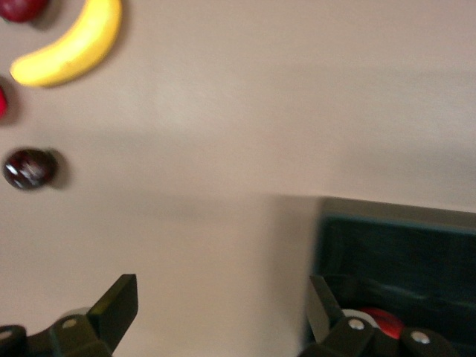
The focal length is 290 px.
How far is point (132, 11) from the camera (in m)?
0.359
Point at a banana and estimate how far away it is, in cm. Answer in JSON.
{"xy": [56, 63], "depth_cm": 35.4}
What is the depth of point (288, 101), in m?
0.338
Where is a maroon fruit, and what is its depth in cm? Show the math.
Location: (30, 167)
Edge pixels: (30, 149), (30, 189)
Size in the image = 189 − 149 = 40 px
Real size ≈ 5.4 cm
Distance from the camera = focal length × real size / size in the image = 290 × 5.4 / 40 = 39.1 cm
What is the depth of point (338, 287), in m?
0.365
